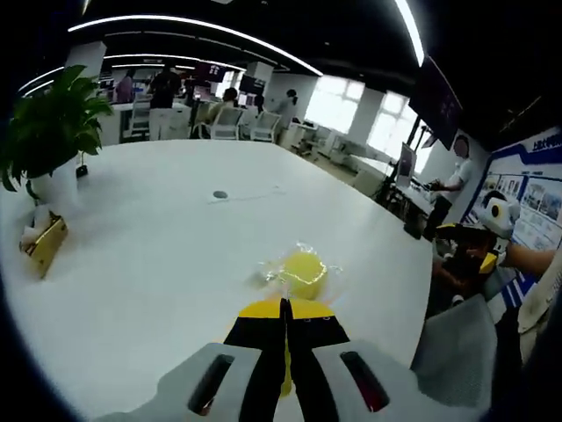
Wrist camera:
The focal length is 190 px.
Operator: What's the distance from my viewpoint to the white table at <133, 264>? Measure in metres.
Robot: The white table at <133, 264> appears at a camera distance of 0.225 m.
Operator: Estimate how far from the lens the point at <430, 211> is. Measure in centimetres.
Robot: Seen from the camera, the point at <430, 211> lies at a depth of 78.6 cm.
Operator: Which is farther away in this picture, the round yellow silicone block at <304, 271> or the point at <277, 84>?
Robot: Looking at the round yellow silicone block at <304, 271> and the point at <277, 84>, the one further back is the point at <277, 84>.
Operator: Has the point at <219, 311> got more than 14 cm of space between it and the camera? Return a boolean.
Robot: true
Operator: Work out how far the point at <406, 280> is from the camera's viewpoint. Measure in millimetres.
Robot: In camera coordinates, the point at <406, 280> has a depth of 401 mm.
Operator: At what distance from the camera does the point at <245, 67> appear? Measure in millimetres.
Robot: From the lens, the point at <245, 67> is about 5367 mm away.
